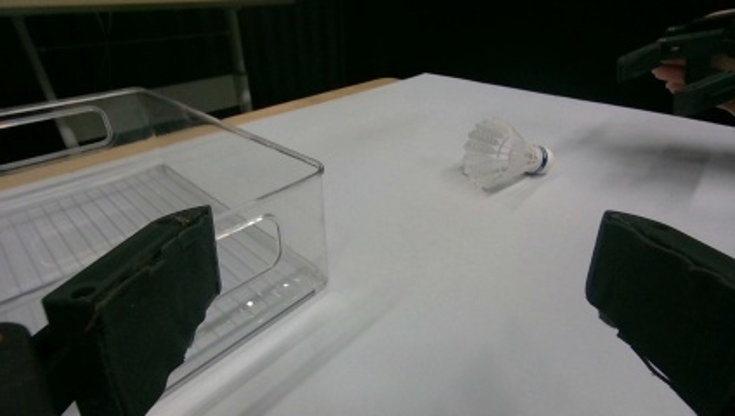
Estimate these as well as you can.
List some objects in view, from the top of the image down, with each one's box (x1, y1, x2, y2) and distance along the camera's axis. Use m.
- clear plastic bin: [0, 88, 328, 388], 0.382 m
- white shuttlecock: [463, 120, 553, 189], 0.320 m

